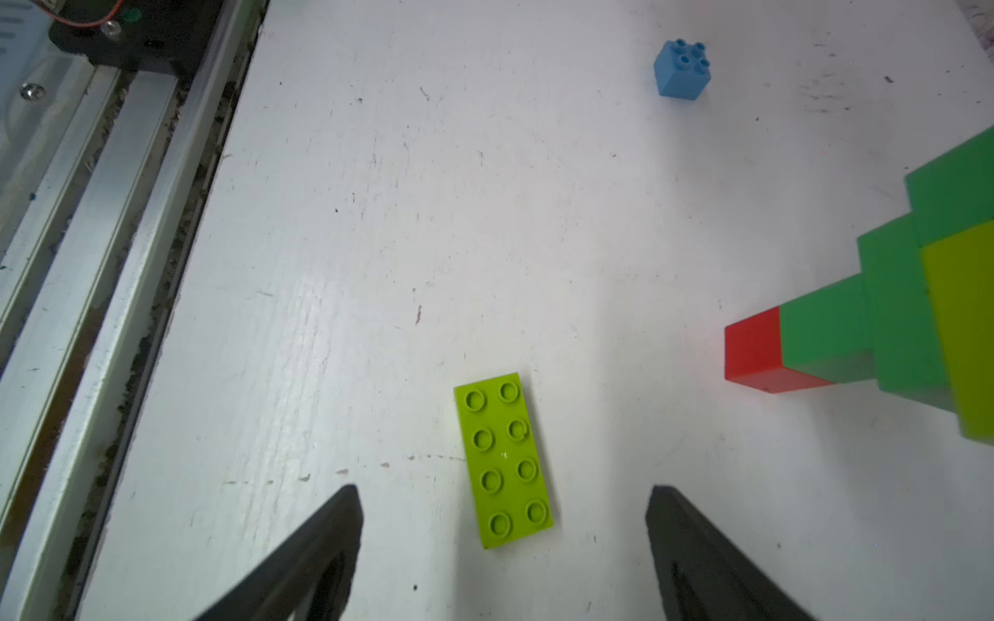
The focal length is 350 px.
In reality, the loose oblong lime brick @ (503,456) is 3.2 cm wide.
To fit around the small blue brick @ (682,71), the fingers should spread 4.2 cm.
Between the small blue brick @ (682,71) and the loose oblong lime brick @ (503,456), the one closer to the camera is the loose oblong lime brick.
